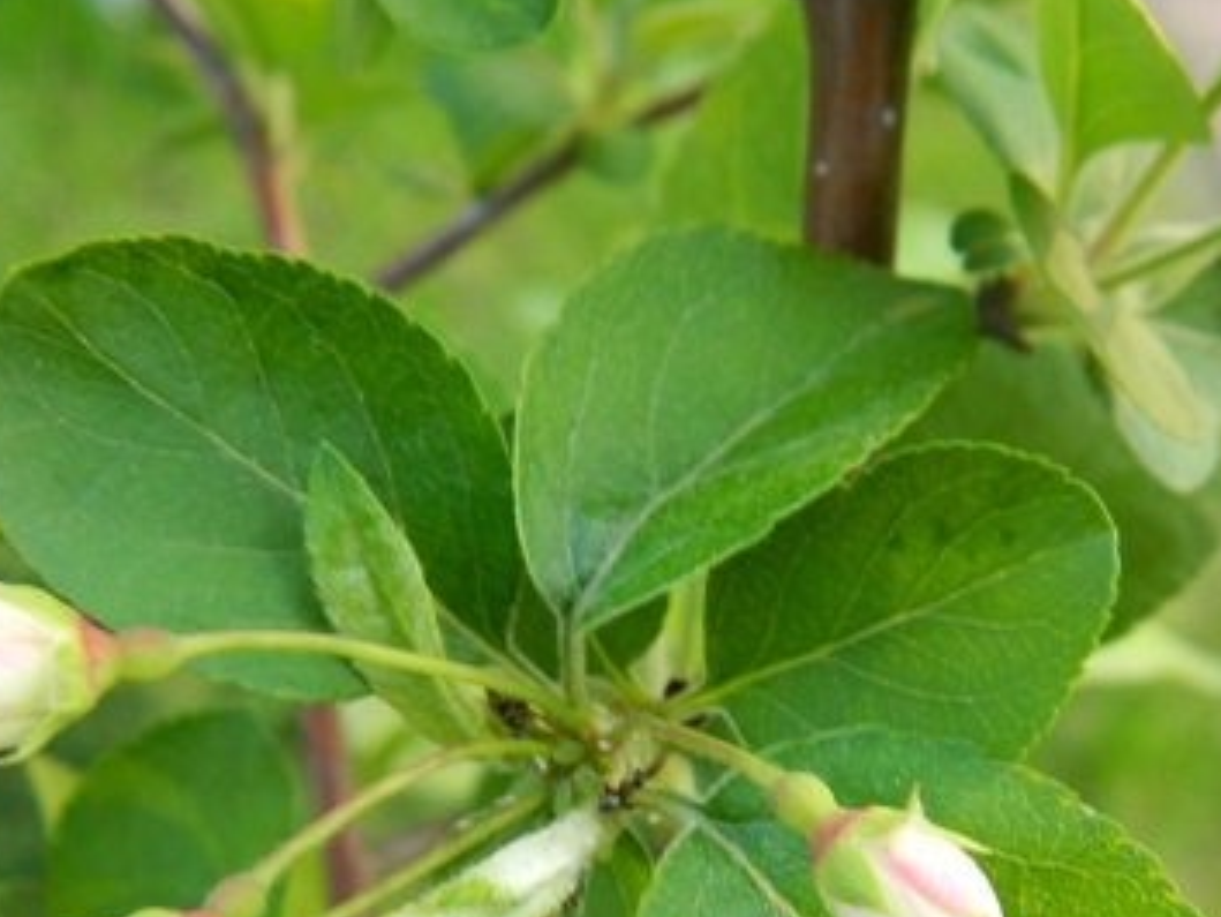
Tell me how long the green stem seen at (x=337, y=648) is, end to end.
28 millimetres.
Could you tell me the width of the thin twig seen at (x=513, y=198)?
3 millimetres.
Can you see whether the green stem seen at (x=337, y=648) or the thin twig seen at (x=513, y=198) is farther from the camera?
The thin twig.
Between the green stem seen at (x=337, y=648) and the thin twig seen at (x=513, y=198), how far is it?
146 millimetres.
